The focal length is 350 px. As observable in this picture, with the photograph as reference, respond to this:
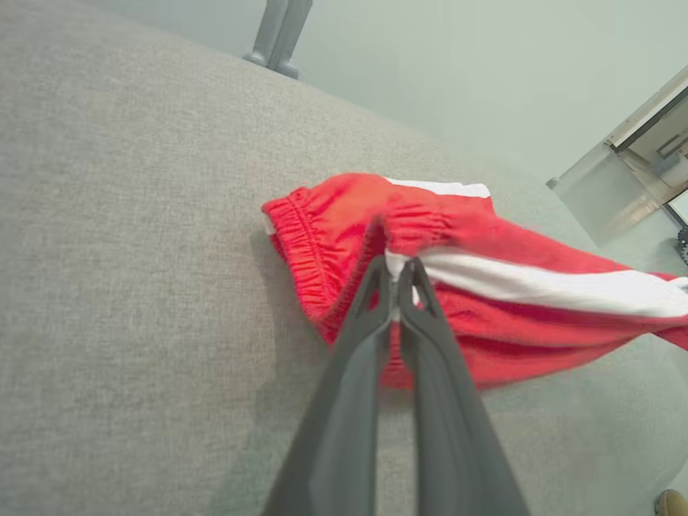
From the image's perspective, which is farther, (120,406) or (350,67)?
(350,67)

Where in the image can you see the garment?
[499,287]

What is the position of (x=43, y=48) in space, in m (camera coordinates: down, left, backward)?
(-0.141, 0.202, -0.241)

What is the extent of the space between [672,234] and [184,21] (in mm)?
4264

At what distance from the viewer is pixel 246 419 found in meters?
0.172

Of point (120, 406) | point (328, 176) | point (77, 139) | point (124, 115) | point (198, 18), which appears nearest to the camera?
point (120, 406)

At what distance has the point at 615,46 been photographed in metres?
0.738

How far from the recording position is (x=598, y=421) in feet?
0.966

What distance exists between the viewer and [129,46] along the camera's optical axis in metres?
0.284

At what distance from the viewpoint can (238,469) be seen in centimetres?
16.1

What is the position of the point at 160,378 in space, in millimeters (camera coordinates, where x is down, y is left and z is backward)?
(54, 81, -165)

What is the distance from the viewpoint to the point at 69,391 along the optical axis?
14.9 centimetres

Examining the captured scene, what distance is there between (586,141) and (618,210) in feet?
7.479

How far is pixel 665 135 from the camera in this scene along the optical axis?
12.241ft

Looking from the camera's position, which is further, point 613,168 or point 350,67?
point 613,168

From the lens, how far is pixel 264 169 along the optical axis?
26.4cm

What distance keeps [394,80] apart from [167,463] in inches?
30.59

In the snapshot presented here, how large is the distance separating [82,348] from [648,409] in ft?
1.651
